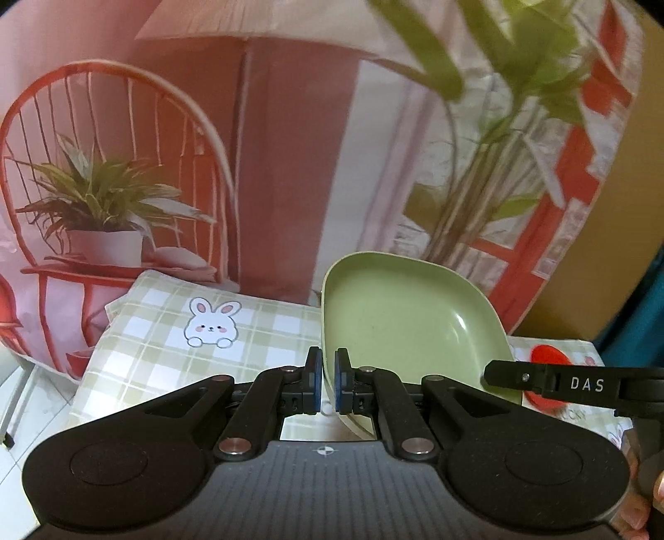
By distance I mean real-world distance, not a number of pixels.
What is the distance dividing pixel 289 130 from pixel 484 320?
0.840 feet

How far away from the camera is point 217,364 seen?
13.73 inches

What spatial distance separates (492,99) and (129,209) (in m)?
0.47

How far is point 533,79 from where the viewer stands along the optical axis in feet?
0.76

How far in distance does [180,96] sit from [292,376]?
297mm

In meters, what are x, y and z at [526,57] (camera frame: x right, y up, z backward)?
(0.218, 0.240, -0.216)

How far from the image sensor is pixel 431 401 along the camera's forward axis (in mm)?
83

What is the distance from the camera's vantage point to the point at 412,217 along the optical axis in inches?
14.85

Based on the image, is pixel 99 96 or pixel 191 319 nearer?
pixel 99 96

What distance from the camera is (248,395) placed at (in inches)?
3.23

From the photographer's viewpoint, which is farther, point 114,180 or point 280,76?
point 114,180

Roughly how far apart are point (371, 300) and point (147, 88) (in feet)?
0.99

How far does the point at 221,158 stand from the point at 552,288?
1.881 feet

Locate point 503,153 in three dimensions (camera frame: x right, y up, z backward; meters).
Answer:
(0.210, 0.150, -0.301)

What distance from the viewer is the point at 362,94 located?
266 millimetres

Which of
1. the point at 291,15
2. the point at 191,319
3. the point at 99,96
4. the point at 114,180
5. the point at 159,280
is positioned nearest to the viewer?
the point at 291,15

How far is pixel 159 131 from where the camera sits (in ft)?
0.91

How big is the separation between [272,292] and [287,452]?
1.437 feet

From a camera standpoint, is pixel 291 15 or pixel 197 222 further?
pixel 197 222

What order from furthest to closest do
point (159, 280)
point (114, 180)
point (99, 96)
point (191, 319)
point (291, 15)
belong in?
point (159, 280), point (191, 319), point (114, 180), point (99, 96), point (291, 15)

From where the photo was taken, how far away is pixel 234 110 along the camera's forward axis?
0.27 m

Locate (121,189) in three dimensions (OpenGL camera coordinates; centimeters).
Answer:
(-26.2, 11.6, -32.5)

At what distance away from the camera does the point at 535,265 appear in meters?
0.41
